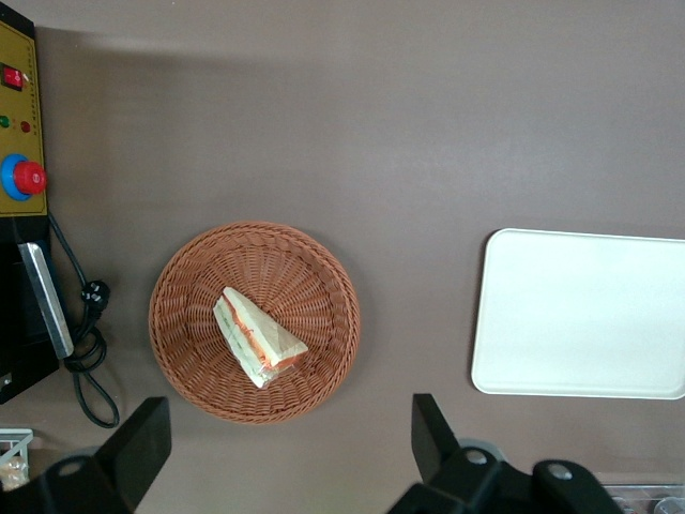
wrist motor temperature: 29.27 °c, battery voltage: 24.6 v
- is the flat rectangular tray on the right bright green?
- no, it's white.
- How far off is the tray at [581, 314] from whoever took this picture? Tell me briefly.
- About 25.8 in from the camera.
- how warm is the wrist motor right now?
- the wrist motor is at 29.27 °c.
- Is the spot at [75, 407] nearer than 40 in to the camera or not?
- Yes.
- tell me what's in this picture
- a wrapped sandwich sits in a round brown wicker basket on a grey surface, with a white tray to the right and a black and yellow machine with a cord to the left.
- What's the depth of the spot at [6, 368] in this frame? Tell me briefly.
- 20.1 in.
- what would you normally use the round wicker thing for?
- it's normally used for holding or serving food like bread or fruit.
